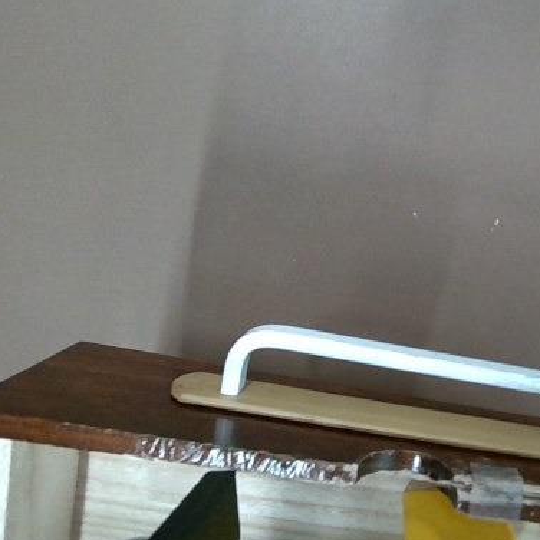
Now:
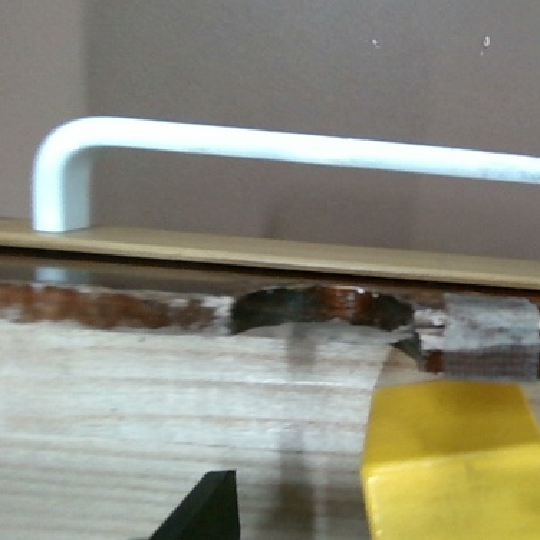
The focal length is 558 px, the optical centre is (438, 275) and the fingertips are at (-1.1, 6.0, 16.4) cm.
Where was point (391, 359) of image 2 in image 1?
[427, 485]
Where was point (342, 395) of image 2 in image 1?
[382, 494]
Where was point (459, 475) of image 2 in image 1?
out of view
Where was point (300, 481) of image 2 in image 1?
out of view
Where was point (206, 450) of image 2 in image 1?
[282, 523]
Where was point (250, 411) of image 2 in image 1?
[318, 499]
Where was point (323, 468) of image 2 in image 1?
out of view
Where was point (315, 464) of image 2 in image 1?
[356, 538]
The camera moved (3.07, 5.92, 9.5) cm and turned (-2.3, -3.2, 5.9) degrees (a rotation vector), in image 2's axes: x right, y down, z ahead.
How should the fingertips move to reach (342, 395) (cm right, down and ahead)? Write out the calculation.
In image 1: (382, 494)
Lens distortion: small
Without the rotation = (382, 494) rotated by (2.3, 3.2, -5.9) degrees = (435, 471)
Parallax in x = 435 - 342 = 93 px
Pixels from centre = 435 - 438 = -3 px
Depth = (focal length * move right - pixels from centre * move ahead) / parallax = (558 * 3.07 - (-3) * 9.5) / 93 = (1713.06 - (-28.5)) / 93 = 1741.56 / 93 = 18.7 cm
Right of the camera = (x - centre x) * depth / focal length = (342 - 438) * 18.7 / 558 = -3.2 cm
Down from the camera = (y - centre y) * depth / focal length = (395 - 275) * 18.7 / 558 = 4.0 cm
Offset = (right, down, depth) - fingertips = (-3.2, 4.0, 18.7) - (-1.1, 6.0, 16.4) = (-2.1, -2.0, 2.3) cm
If I closed now, would that point be between the fingertips? no
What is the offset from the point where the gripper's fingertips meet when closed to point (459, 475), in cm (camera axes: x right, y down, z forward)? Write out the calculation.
In image 1: out of view, so can't triangulate
Depth ≈ 14.0 cm
Right of the camera = (x - centre x) * depth / focal length = (459 - 438) * 14.0 / 558 = 0.5 cm
Down from the camera = (y - centre y) * depth / focal length = (475 - 275) * 14.0 / 558 = 5.0 cm
Offset = (right, down, depth) - fingertips = (0.5, 5.0, 14.0) - (-1.1, 6.0, 16.4) = (1.6, -1.0, -2.4) cm
If I closed now, would that point be between the fingertips? maybe
